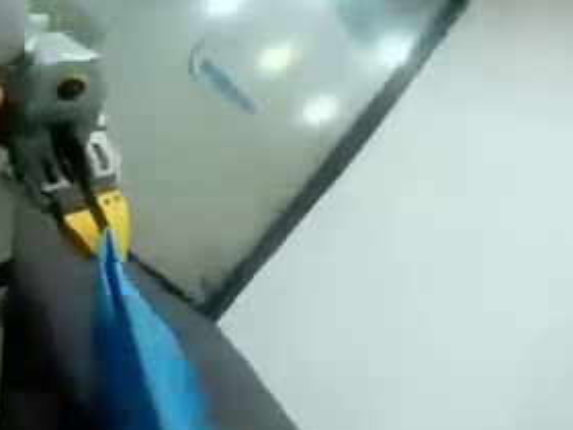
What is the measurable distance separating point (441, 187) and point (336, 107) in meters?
0.441

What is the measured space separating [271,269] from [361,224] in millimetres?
309

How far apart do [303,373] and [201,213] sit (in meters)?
0.534

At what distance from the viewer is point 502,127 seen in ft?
3.495

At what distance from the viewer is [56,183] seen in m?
0.287

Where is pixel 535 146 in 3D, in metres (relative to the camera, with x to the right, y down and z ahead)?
(0.645, -0.186, 0.963)

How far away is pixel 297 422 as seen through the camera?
909 mm

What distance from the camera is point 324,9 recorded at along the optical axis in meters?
1.222

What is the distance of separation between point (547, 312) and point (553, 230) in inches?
7.45

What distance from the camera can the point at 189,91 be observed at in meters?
1.091

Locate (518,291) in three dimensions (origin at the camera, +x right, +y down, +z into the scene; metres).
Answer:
(0.492, 0.140, 0.796)

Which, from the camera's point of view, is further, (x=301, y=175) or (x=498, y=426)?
(x=301, y=175)

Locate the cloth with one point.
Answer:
(142, 375)

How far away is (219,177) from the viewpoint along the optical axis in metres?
1.213

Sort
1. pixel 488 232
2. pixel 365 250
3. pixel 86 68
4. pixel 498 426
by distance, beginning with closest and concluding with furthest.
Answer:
1. pixel 86 68
2. pixel 498 426
3. pixel 488 232
4. pixel 365 250

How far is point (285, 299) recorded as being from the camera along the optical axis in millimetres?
1184

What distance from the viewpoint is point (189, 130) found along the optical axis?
1125 mm

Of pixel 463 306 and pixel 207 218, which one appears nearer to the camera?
pixel 463 306
